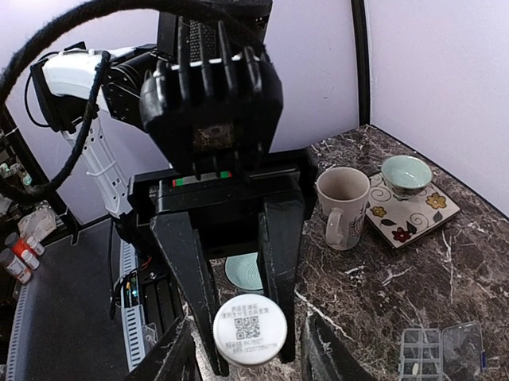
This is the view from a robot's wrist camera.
Operator: If I tell someone standing where the camera is to look right of the mug to find the cap @ (249, 329), is that correct advice?
A) yes
B) no
Robot: B
Operator: If the image centre were the origin and the x-axis pointed left, would the mug's x value be negative or positive?
A) negative
B) positive
Robot: A
Operator: With depth measured from the camera, does `depth(the mug) < depth(the cap @ (249, 329))` hold?
A) yes
B) no
Robot: B
Operator: To stretch a string straight from the camera to one object, which needs the longer string, the mug or the cap @ (249, 329)?
A) the cap
B) the mug
Robot: B
